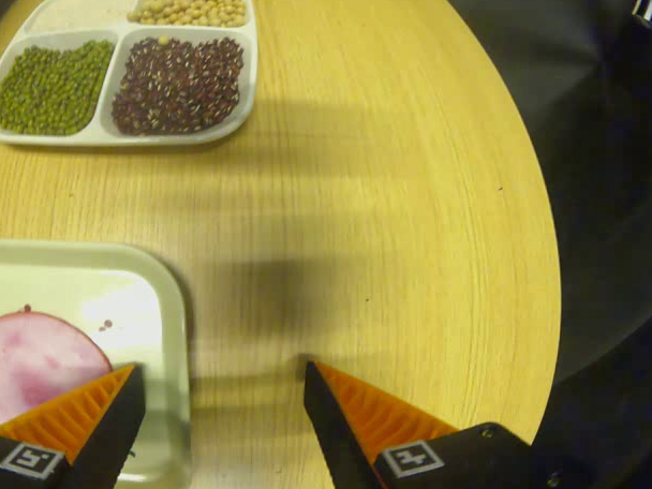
ok so the surface at <249, 434> and the wooden table at <391, 213>, which one is further away from the camera in this shot
Answer in a sentence. Answer: The wooden table at <391, 213> is deeper.
distance from camera to the cream square plate at <166, 321>? Tell me briefly. Answer: Depth: 132 millimetres.
Tell me if the surface at <129, 316> is beyond 70 millimetres from the camera. Return a boolean. Answer: True
Please identify which of the surface at <467, 380> and the surface at <144, 84> is nearest the camera. Tell me briefly. Answer: the surface at <144, 84>
Guess how far the surface at <338, 314> is from the lens. Tell me briefly. Answer: Roughly 164 millimetres.
camera to the surface at <217, 127> distance pls
Tell me briefly. Answer: About 145 millimetres from the camera.
What's the range from the camera to the surface at <276, 460>? Tell me briefly. Answer: About 141 millimetres from the camera.
Next, the distance between the surface at <467, 380> and the cream square plate at <166, 321>. Answer in a sentence. Answer: The distance is about 178 millimetres.
